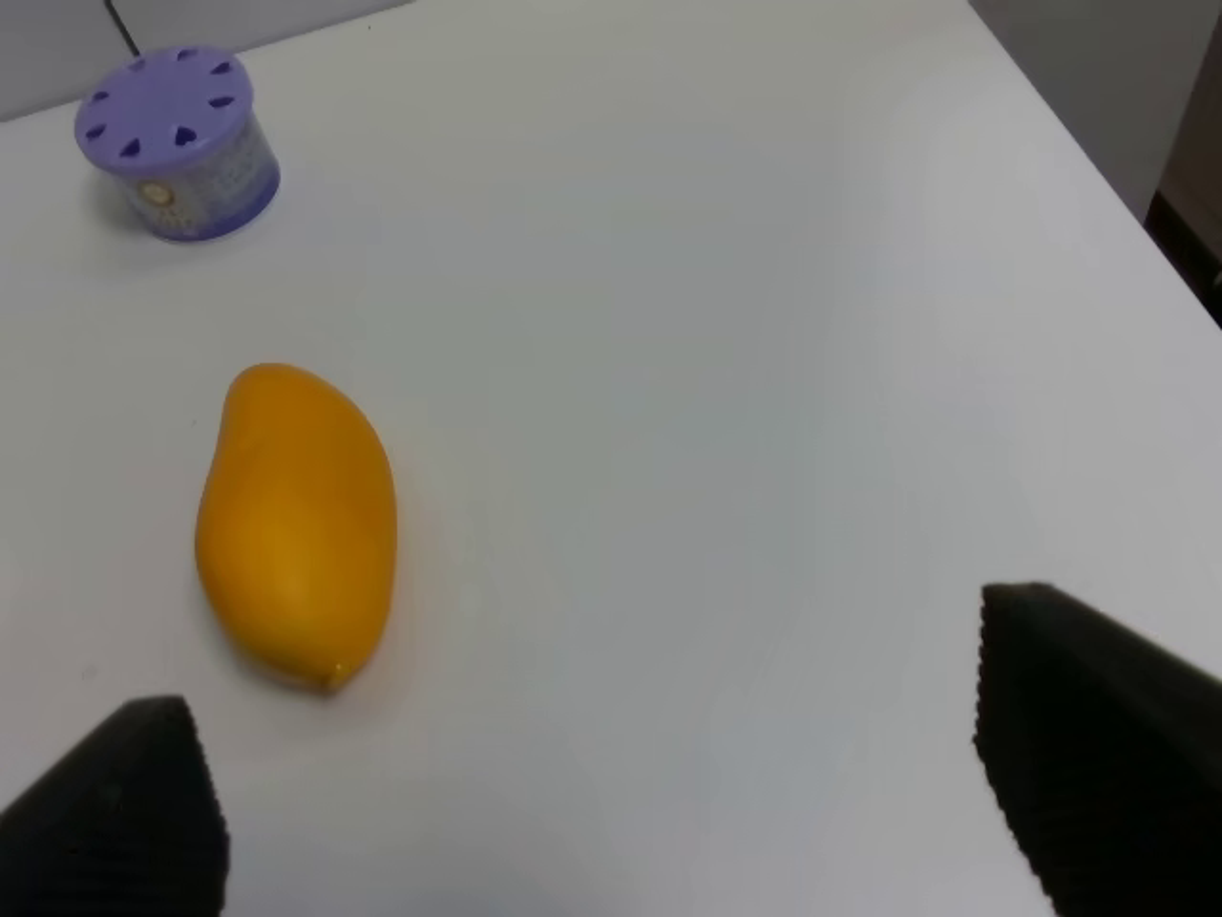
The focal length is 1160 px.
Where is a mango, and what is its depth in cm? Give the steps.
Position in the image: (294, 526)
Edge pixels: (200, 502), (395, 549)
Size in the image = √((395 - 200)² + (549 - 502)²) = 201 px
Real size ≈ 6.6 cm
Depth = focal length · real size / size in the image = 1160 · 6.6 / 201 = 38.1 cm
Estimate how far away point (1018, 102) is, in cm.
55.6
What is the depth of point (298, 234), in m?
0.537
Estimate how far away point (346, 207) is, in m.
0.546
